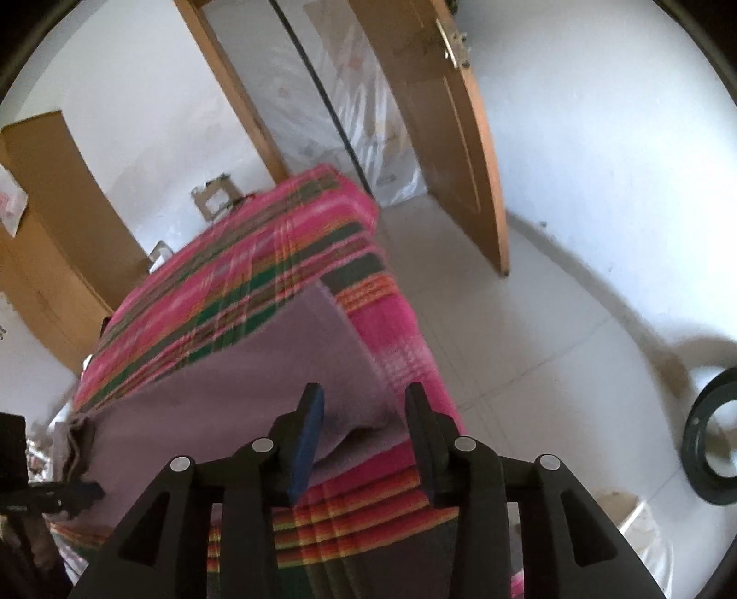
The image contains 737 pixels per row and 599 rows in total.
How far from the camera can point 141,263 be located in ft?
4.269

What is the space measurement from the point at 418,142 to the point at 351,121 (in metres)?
0.448

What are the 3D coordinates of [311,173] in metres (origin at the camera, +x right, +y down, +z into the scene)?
(-0.128, -0.324, 0.576)

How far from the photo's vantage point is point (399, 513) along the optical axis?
10.5 cm

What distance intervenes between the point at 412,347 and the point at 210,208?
1.474 meters

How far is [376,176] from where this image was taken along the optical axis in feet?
5.746

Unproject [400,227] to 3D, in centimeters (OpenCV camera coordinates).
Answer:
(19.8, -54.3, 166.1)

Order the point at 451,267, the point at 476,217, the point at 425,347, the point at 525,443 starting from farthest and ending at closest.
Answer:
1. the point at 451,267
2. the point at 476,217
3. the point at 525,443
4. the point at 425,347

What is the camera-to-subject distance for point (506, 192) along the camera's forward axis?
1.213 m

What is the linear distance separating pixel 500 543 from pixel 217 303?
346mm

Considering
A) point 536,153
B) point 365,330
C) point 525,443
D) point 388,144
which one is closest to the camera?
point 365,330

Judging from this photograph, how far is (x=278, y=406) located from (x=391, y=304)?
10.0 centimetres

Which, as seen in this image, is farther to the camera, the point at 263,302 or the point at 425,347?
the point at 263,302

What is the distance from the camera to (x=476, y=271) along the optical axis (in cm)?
118.2

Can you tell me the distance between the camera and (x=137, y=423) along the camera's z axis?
7.77 inches

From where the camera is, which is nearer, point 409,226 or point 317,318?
point 317,318

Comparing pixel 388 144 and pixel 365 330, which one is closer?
pixel 365 330

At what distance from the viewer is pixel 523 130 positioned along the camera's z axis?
815 mm

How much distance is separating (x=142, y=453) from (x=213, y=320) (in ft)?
0.543

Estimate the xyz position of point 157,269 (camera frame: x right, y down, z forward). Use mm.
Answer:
(-621, -141, 664)

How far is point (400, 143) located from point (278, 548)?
1.993m

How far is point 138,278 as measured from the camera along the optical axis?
124.6cm

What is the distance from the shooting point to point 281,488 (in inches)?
2.47
